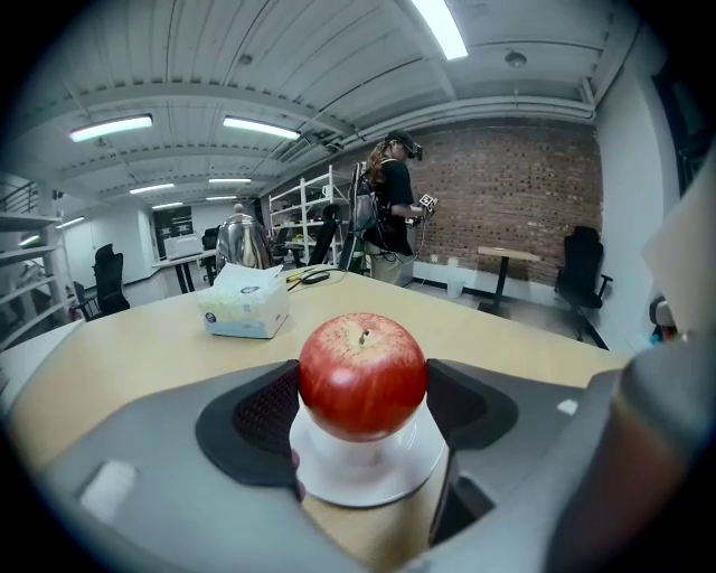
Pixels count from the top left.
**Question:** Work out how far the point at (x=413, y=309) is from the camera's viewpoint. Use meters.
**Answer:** Along the camera's viewing axis, the point at (x=413, y=309) is 0.334 meters out.

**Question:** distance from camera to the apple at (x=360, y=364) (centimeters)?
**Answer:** From the viewpoint of this photo, the apple at (x=360, y=364) is 6.8 centimeters away.

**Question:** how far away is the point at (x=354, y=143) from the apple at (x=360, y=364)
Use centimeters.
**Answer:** The point at (x=354, y=143) lies at a distance from the apple at (x=360, y=364) of about 357.7 centimeters.

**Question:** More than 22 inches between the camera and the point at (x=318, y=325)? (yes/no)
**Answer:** No

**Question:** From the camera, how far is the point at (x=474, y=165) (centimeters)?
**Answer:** The point at (x=474, y=165) lies at roughly 175.5 centimeters from the camera.

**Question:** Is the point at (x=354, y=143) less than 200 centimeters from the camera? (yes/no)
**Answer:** No

